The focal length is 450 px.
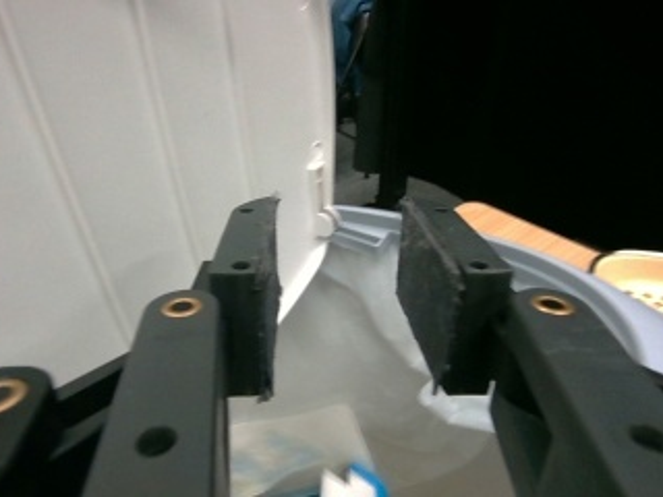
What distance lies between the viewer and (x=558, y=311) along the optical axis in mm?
78

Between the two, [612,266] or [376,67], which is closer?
[612,266]

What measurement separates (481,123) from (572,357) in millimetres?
1510

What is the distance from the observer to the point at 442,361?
0.09 metres

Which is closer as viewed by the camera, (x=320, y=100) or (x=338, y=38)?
(x=320, y=100)

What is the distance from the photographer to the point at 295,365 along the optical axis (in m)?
0.25

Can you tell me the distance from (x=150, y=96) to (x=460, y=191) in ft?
5.23

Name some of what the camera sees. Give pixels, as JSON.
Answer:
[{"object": "packet", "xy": [305, 466]}]

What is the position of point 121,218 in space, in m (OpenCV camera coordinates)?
(-0.057, -0.008, 0.118)

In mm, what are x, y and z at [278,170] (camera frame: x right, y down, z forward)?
(-21, -30, 174)

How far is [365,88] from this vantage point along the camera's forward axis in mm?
1719

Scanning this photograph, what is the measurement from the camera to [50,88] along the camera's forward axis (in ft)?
0.31

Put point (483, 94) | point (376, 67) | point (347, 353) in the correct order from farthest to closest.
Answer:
point (376, 67)
point (483, 94)
point (347, 353)

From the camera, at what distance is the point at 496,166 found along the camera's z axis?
143.7cm

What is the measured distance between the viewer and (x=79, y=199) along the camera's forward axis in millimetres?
106

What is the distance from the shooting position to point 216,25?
12.8 cm

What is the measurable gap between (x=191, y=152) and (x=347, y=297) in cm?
12.3

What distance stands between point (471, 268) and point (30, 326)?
3.91 inches
